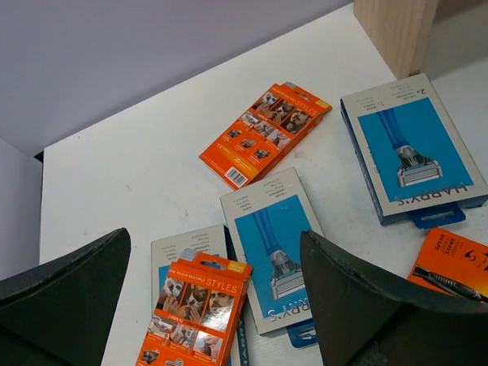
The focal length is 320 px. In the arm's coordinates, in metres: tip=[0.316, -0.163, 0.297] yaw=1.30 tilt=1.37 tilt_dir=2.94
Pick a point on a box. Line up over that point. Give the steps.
Box: pixel (421, 174)
Going straight down, the gripper lands at: (292, 310)
Error right in the picture ≈ 0.165 m
Error up in the picture ≈ 0.147 m
Picture right, in the arm's axes = (cos(yaw), sin(yaw)) = (cos(1.30), sin(1.30)) = (0.267, 0.964)
Picture up, in the arm's axes = (-sin(yaw), cos(yaw)) = (-0.964, 0.267)
Move = error right × picture right + error up × picture up = 0.165 × (0.267, 0.964) + 0.147 × (-0.964, 0.267) = (-0.098, 0.198) m
Goal = tip + move = (0.316, -0.163) + (-0.098, 0.198) = (0.218, 0.035) m
Length of the move = √((-0.098)² + 0.198²) = 0.221 m
Lined up before the move (within 0.02 m)? 0.221 ≥ 0.02, so no
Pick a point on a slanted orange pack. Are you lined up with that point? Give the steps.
Slanted orange pack: pixel (451, 265)
Going straight down, the gripper lands at: (292, 310)
Error right in the picture ≈ 0.169 m
Error up in the picture ≈ 0.041 m
Picture right, in the arm's axes = (cos(yaw), sin(yaw)) = (cos(1.30), sin(1.30)) = (0.267, 0.964)
Picture up, in the arm's axes = (-sin(yaw), cos(yaw)) = (-0.964, 0.267)
Move = error right × picture right + error up × picture up = 0.169 × (0.267, 0.964) + 0.041 × (-0.964, 0.267) = (0.006, 0.174) m
Goal = tip + move = (0.316, -0.163) + (0.006, 0.174) = (0.322, 0.011) m
Length of the move = √(0.006² + 0.174²) = 0.174 m
Lined up (within 0.02 m)? 0.174 ≥ 0.02, so no
